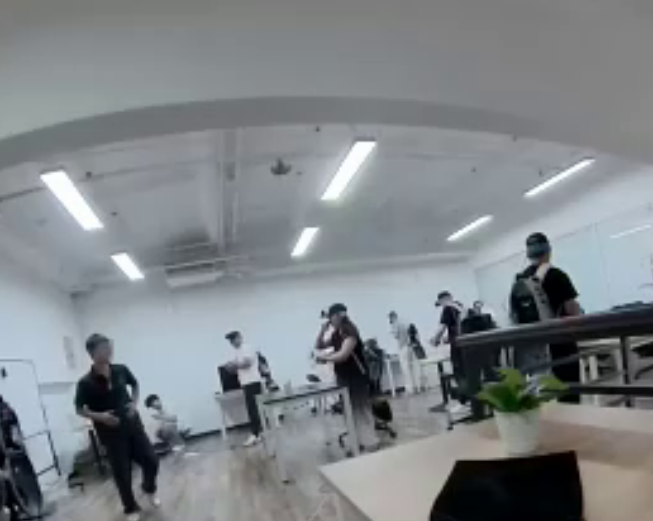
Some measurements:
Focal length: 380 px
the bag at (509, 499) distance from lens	0.47m
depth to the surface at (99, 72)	1.55m
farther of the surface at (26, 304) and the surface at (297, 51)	the surface at (26, 304)
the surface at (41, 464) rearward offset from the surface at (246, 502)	0.85m
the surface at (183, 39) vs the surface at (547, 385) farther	the surface at (183, 39)
